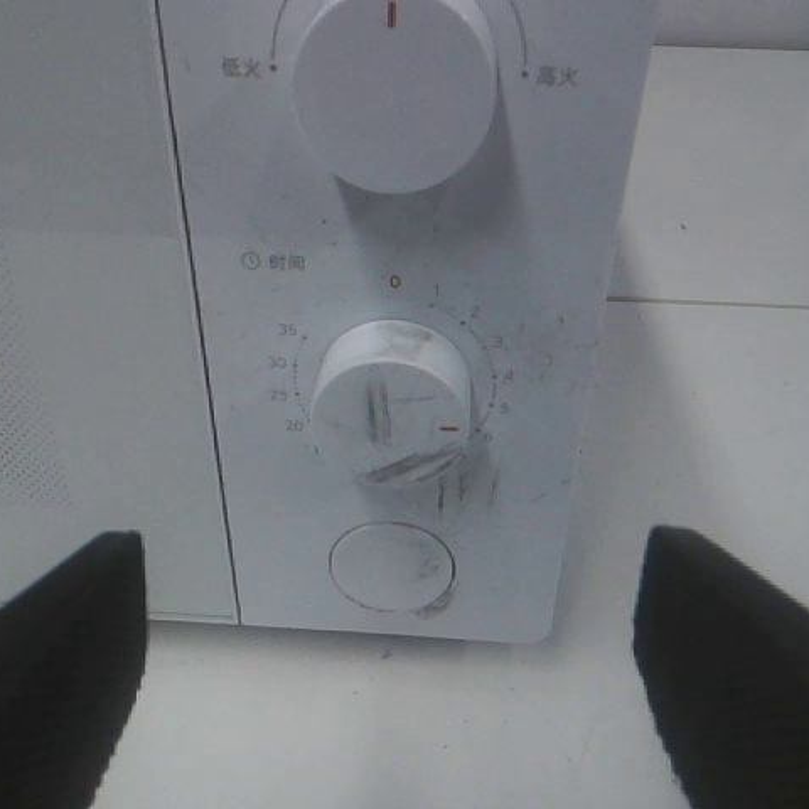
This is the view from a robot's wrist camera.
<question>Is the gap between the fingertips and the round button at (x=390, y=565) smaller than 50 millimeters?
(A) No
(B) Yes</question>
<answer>(A) No</answer>
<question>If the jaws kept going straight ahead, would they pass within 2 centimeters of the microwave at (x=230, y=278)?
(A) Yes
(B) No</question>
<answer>(B) No</answer>
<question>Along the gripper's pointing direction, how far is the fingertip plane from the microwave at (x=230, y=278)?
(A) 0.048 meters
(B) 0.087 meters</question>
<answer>(B) 0.087 meters</answer>
